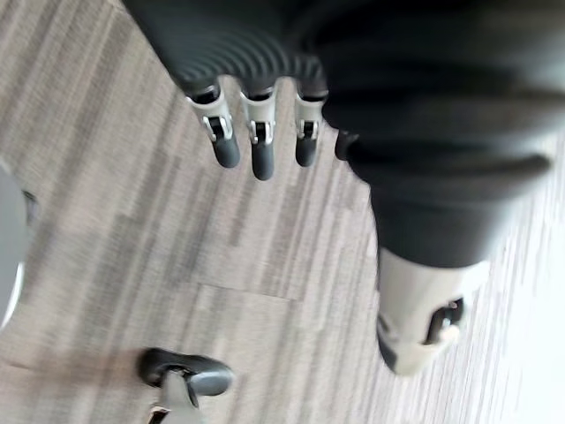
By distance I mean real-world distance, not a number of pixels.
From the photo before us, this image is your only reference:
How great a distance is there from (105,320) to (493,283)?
1464 mm

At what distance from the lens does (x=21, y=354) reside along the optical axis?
17.85 inches

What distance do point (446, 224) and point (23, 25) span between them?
29.08 inches

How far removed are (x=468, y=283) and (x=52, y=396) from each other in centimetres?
69.0

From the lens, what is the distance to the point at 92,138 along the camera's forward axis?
20.08 inches

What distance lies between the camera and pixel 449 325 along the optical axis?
74 mm

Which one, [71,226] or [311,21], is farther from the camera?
[71,226]

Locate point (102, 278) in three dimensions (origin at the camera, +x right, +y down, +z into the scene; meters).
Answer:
(-0.357, 0.114, 0.512)

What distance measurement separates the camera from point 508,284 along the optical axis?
128.0 centimetres

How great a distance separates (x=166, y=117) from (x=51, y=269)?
14.13 inches

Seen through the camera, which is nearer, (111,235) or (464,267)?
(464,267)

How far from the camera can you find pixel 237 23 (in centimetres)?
6.2

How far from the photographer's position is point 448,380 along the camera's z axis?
1060 mm

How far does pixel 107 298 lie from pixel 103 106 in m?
0.369

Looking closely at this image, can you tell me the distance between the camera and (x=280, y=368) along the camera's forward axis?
2.271ft

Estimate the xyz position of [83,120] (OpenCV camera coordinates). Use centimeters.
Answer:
(-38.9, -18.5, 50.5)

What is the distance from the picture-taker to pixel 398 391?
36.21 inches

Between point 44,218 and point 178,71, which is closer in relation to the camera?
point 178,71

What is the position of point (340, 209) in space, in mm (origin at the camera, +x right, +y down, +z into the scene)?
(148, -28, 790)

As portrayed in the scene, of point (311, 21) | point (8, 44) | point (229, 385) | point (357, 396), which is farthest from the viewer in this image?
point (357, 396)

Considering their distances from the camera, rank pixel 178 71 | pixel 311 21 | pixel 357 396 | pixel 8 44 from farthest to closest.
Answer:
pixel 357 396 > pixel 8 44 > pixel 178 71 > pixel 311 21

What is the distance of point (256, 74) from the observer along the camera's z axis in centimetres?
8.0

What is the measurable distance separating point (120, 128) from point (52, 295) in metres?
0.332
